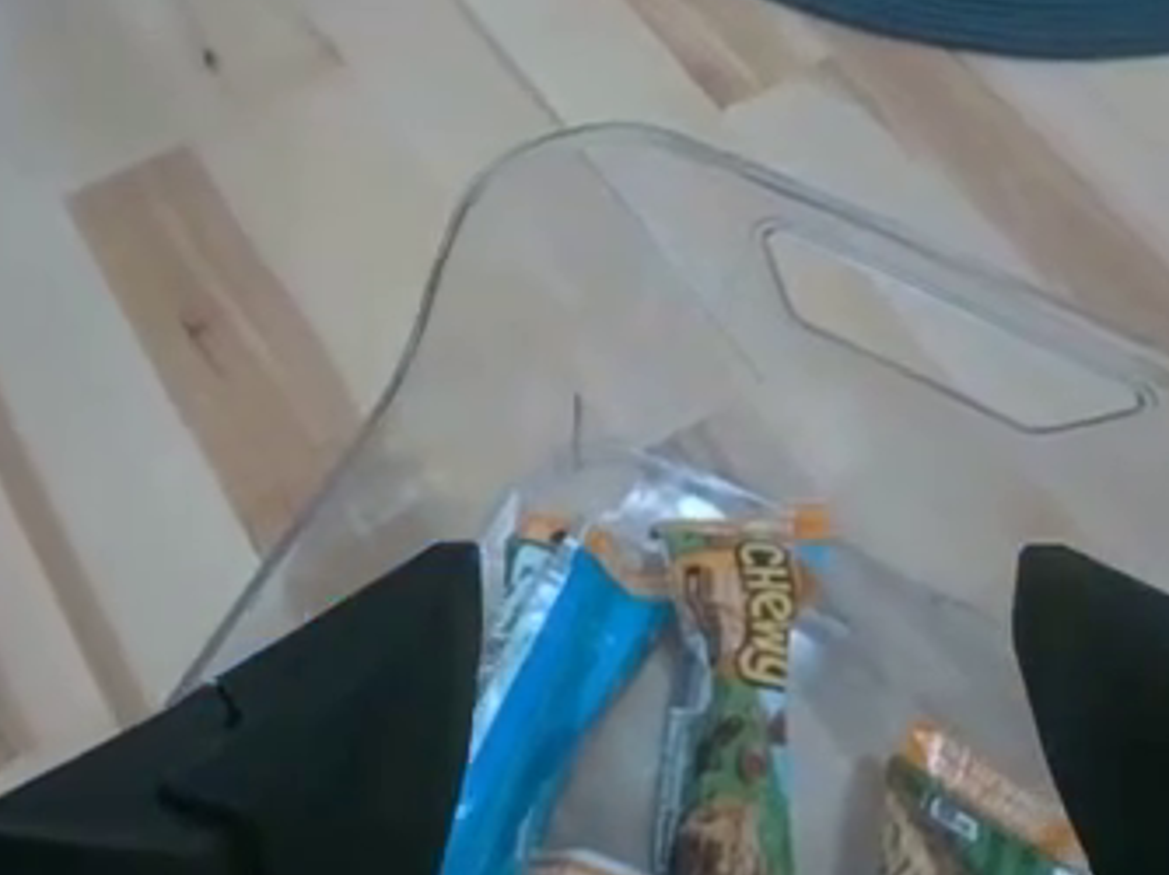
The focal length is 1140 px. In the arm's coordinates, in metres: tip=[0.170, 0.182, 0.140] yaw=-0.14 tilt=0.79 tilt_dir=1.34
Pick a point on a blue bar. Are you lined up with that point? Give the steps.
Blue bar: at (516, 761)
Going straight down, the gripper lands at: (627, 775)
Offset right in the picture ~ -0.024 m
Offset up in the picture ~ 0.000 m
Picture right, in the arm's axes = (cos(yaw), sin(yaw)) = (cos(-0.14), sin(-0.14)) = (0.990, -0.140)
Picture up, in the arm's axes = (-sin(yaw), cos(yaw)) = (0.140, 0.990)
Move = offset right * picture right + offset up * picture up = -0.024 * (0.990, -0.140) + 0.000 * (0.140, 0.990) = (-0.024, 0.003) m
Goal = tip + move = (0.170, 0.182) + (-0.024, 0.003) = (0.146, 0.185) m
Length of the move = sqrt((-0.024)**2 + 0.003**2) = 0.024 m
Lined up (within 0.02 m)? 0.024 >= 0.02, so no
